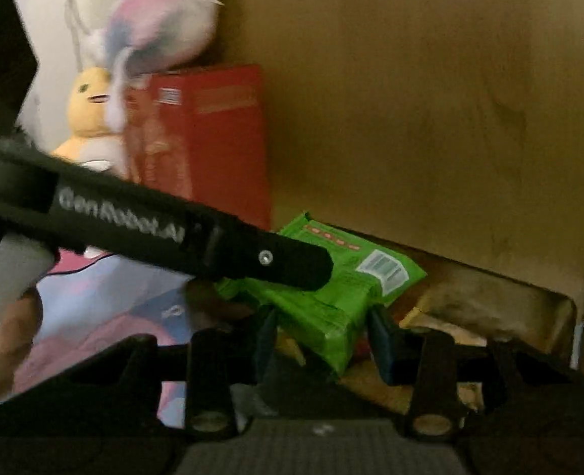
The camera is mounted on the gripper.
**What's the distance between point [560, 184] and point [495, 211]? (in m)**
0.069

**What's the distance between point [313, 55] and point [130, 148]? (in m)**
0.260

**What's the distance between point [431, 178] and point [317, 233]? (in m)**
0.204

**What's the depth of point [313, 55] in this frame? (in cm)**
35.6

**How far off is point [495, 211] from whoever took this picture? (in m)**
0.315

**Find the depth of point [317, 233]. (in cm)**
18.4

